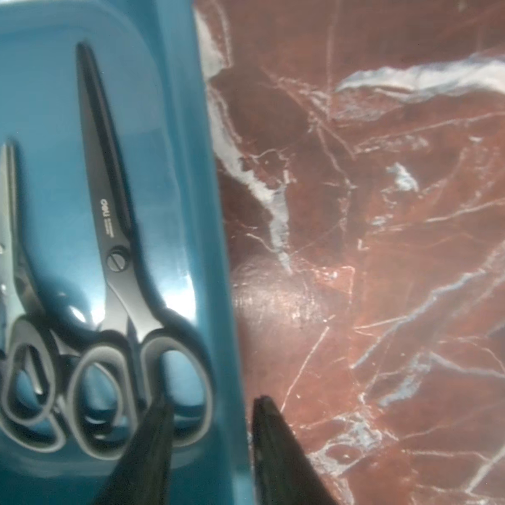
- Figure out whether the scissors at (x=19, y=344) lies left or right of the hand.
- left
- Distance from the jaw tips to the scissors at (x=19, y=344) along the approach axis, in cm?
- approx. 3.7 centimetres
